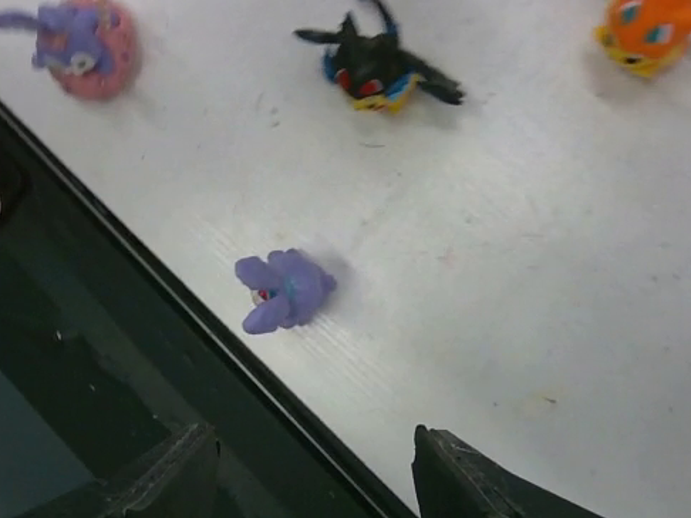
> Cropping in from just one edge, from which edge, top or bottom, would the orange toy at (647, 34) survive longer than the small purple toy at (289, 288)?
bottom
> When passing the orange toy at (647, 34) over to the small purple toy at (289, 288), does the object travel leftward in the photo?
yes
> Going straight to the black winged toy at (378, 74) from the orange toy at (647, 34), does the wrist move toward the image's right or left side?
left
